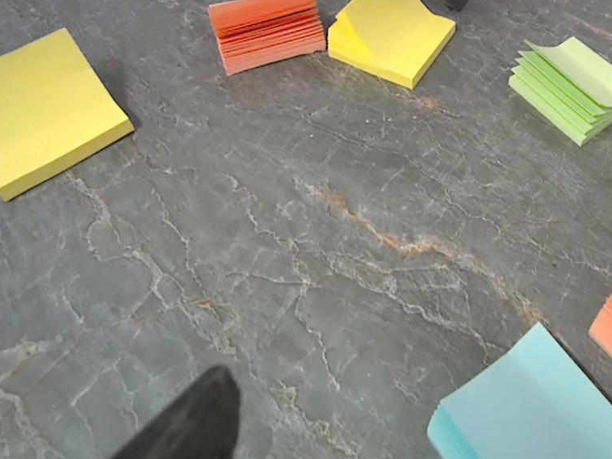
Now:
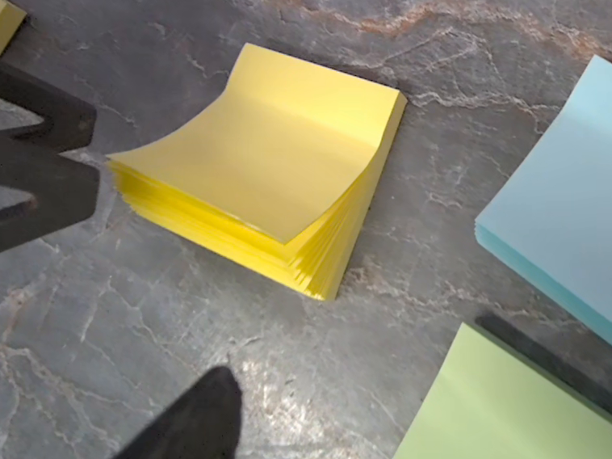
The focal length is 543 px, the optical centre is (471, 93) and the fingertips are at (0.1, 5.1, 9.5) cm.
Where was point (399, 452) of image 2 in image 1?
out of view
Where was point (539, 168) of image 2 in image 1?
[485, 387]
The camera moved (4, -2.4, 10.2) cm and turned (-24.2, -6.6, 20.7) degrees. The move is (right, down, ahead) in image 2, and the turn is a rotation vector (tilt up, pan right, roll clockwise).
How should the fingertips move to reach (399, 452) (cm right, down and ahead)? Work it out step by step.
Match in image 1: out of view, so can't triangulate
Depth by eye ≈ 16.6 cm
Right of the camera ≈ -2.2 cm
Down from the camera ≈ 10.2 cm
Offset = (right, down, depth) − fingertips = (-2.2, 10.2, 16.6) − (0.1, 5.1, 9.5) = (-2.3, 5.1, 7.1) cm
Between the fingers? no
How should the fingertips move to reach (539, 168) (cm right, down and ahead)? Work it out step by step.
Match in image 1: (485, 387)
Lens distortion: small, but non-square pixels can throw off triangulation
Depth by eye ≈ 18.1 cm
Right of the camera ≈ 2.3 cm
Down from the camera ≈ 2.3 cm
Offset = (right, down, depth) − fingertips = (2.3, 2.3, 18.1) − (0.1, 5.1, 9.5) = (2.2, -2.8, 8.6) cm
Between the fingers? no
